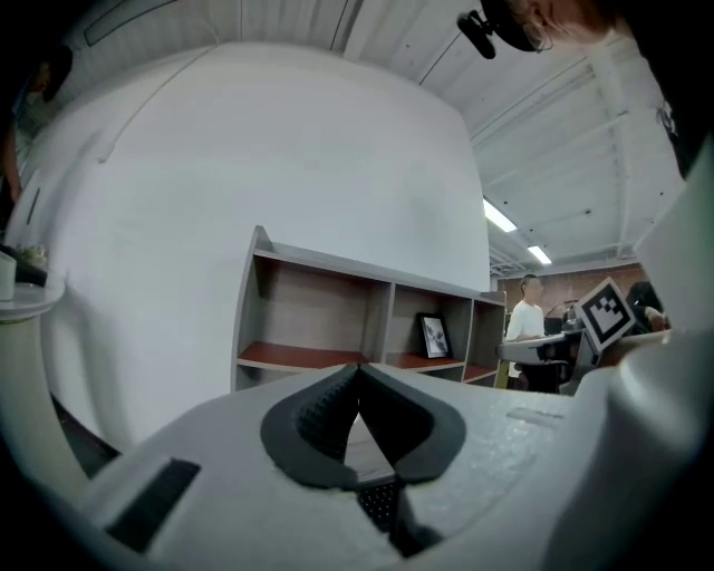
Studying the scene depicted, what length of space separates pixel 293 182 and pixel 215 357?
54.3 cm

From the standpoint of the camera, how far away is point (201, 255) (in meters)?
0.351

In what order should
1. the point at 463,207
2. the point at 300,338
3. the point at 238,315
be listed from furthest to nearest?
the point at 463,207 → the point at 300,338 → the point at 238,315

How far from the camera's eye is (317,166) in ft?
1.558

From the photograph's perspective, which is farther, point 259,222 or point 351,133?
point 351,133

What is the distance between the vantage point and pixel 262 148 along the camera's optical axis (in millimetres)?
417

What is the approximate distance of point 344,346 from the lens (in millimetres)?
466

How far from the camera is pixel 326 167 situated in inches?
19.09

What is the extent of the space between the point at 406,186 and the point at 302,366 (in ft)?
2.231

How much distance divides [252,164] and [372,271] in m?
0.503

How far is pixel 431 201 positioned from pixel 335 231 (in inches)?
17.33

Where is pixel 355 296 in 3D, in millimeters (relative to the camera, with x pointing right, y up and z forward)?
(-7, -37, 487)

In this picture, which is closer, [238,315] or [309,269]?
[238,315]

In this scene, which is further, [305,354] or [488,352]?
[488,352]

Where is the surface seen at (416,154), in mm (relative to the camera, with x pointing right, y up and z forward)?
(267, 587, 634)

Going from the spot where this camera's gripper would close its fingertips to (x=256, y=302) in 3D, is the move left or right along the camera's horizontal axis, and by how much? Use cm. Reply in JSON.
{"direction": "left", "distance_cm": 25.2}

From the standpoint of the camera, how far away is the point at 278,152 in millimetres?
434

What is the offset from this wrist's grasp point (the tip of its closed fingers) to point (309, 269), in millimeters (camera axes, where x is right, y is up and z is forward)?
(-116, 85, 259)

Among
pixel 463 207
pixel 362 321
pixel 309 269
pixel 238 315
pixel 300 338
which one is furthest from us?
pixel 463 207

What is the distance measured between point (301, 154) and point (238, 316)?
52.2 centimetres

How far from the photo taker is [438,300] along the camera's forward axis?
602 millimetres

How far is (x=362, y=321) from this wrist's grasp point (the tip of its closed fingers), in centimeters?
38.3

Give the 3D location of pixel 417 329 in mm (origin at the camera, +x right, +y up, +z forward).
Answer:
(209, -162, 559)

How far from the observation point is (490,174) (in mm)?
1590

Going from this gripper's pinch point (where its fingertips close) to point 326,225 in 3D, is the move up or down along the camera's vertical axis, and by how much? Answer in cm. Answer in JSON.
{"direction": "up", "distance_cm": 22.1}

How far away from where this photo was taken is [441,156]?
0.699 m

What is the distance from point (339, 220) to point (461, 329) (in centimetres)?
52.6
